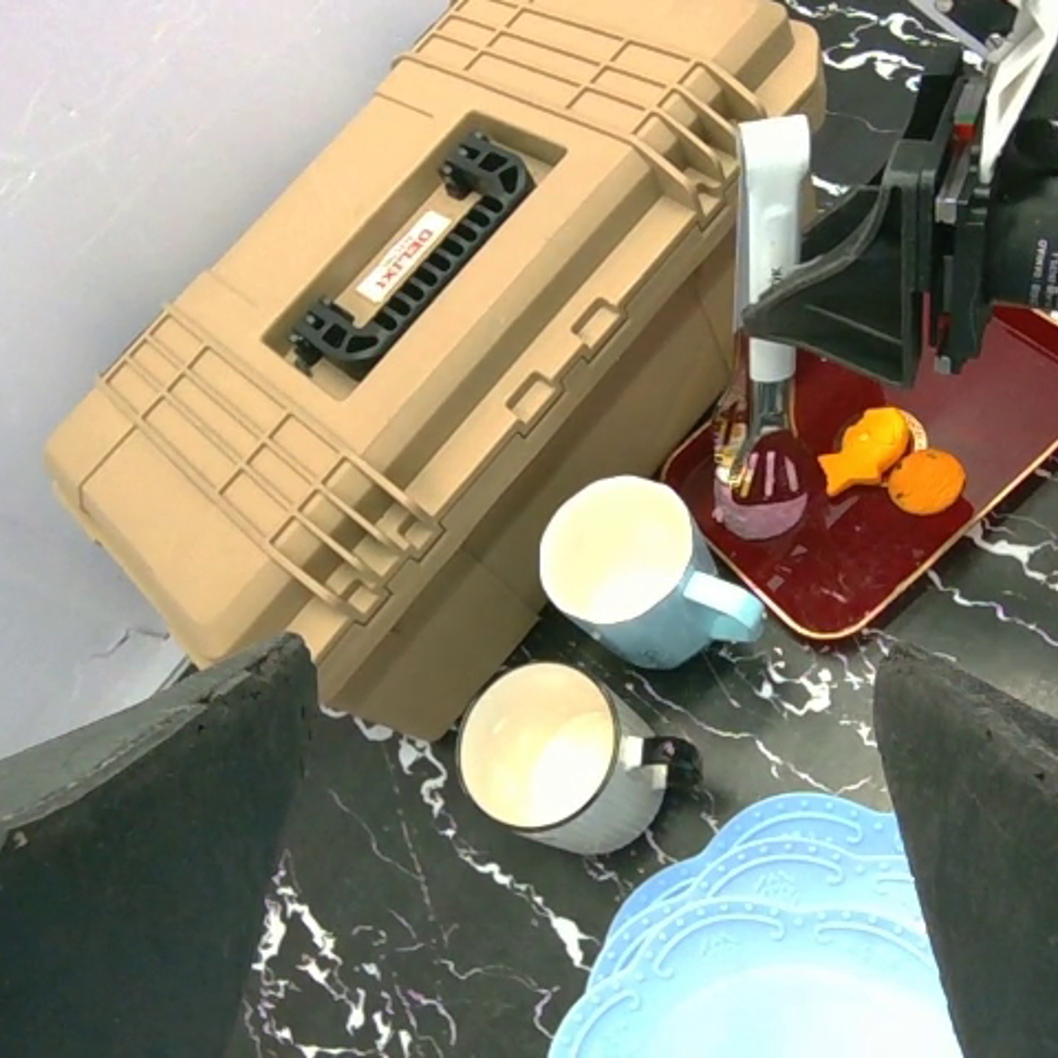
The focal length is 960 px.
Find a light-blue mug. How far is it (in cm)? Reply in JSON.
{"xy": [627, 563], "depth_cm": 48.5}
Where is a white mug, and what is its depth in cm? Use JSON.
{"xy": [567, 770], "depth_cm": 46.8}
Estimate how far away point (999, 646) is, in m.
0.51
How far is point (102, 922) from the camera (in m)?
0.09
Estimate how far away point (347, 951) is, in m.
0.56
